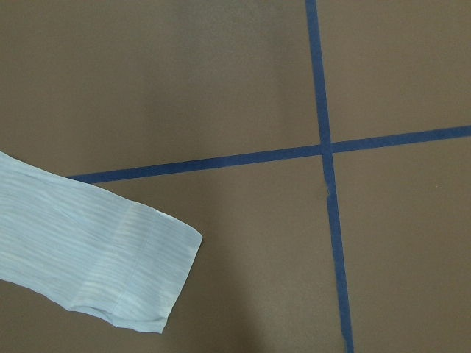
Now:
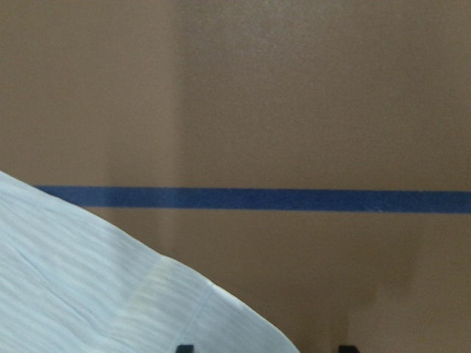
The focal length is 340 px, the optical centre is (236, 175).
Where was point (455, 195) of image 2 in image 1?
[264, 153]
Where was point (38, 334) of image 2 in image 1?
[76, 250]
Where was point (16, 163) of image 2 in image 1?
[54, 167]
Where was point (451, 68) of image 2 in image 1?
[253, 96]
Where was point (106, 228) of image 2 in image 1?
[103, 192]
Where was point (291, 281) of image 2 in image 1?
[196, 204]
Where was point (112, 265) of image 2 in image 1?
[109, 210]
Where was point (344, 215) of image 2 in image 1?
[216, 170]
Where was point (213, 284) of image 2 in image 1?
[159, 211]
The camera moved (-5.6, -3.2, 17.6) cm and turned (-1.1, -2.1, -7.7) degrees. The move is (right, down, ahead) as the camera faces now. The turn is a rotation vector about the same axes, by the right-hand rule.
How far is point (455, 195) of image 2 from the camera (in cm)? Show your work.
Same point in image 1: (264, 153)
Lens distortion: small
Without the rotation = (264, 153) rotated by (1.1, 2.1, 7.7) degrees = (280, 151)
Parallax in x = 280 - 455 = -175 px
Pixels from centre = 280 - 236 = 44 px
Depth = (focal length * move right - pixels from centre * move ahead) / parallax = (340 * (-5.6) - 44 * 17.6) / (-175) = (-1904 - 774.4) / (-175) = -2678.4 / (-175) = 15.3 cm
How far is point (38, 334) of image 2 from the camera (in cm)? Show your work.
Same point in image 1: (76, 250)
Lens distortion: small
Without the rotation = (76, 250) rotated by (1.1, 2.1, 7.7) degrees = (84, 221)
Parallax in y = 221 - 334 = -113 px
Pixels from centre = 221 - 175 = 46 px
Depth = (focal length * move down - pixels from centre * move ahead) / parallax = (340 * (-3.2) - 46 * 17.6) / (-113) = (-1088 - 809.6) / (-113) = -1897.6 / (-113) = 16.8 cm
